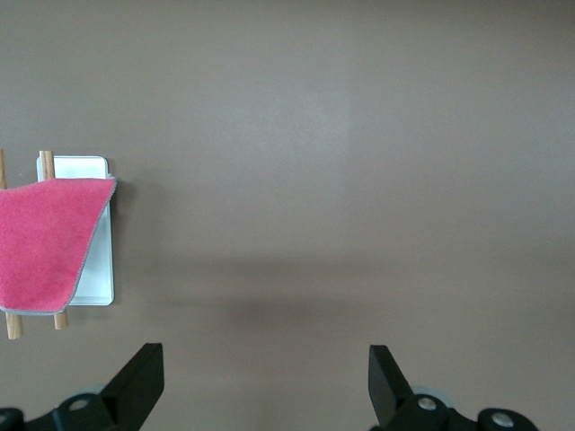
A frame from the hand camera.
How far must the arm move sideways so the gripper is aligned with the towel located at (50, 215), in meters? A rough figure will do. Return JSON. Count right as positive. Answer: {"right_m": -0.30}
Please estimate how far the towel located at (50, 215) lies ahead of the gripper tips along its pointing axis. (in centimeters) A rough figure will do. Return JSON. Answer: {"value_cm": 29}
